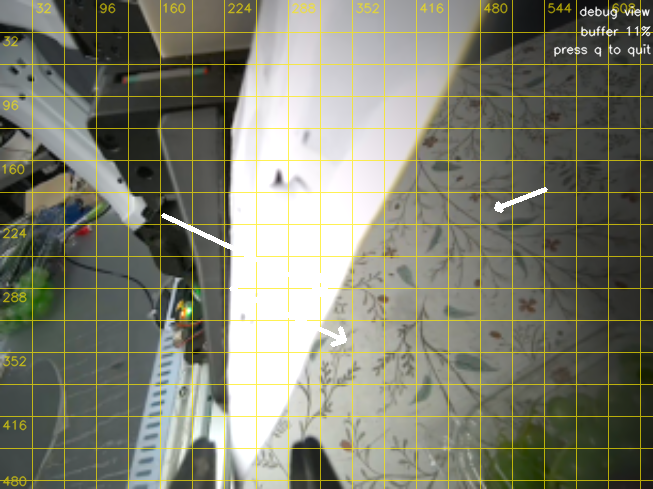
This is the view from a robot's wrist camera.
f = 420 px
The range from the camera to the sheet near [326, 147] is 0.054 meters.
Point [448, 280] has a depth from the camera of 0.418 meters.
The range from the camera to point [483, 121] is 0.534 meters.
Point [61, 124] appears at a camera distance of 0.346 meters.
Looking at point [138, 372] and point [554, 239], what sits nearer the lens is point [554, 239].
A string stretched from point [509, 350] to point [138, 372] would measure 0.392 meters.
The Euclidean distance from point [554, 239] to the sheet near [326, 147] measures 0.405 meters.
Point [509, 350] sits 0.362 meters from the camera.
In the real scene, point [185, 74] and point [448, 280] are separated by 0.338 meters, point to point.
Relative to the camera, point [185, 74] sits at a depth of 0.130 meters.
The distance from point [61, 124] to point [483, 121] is 0.466 meters.
